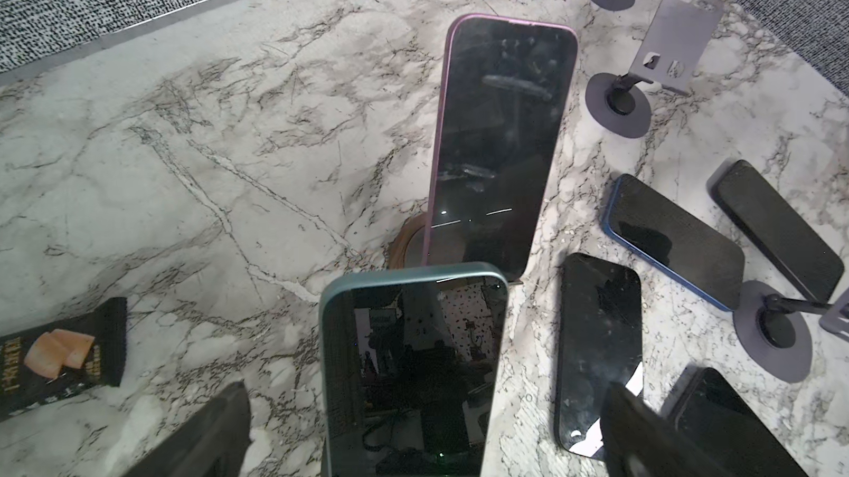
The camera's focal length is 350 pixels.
Which direction and how far sideways to align the fingertips with the black snack packet, in centimetres?
left 22.1 cm
How far away is the blue-edged phone at (413, 324) from the hand's fingertips, in centimetres?
3.3 cm
How far away along the pointing direction is the black snack packet from the gripper fingertips, in centimetres?
7.9 cm
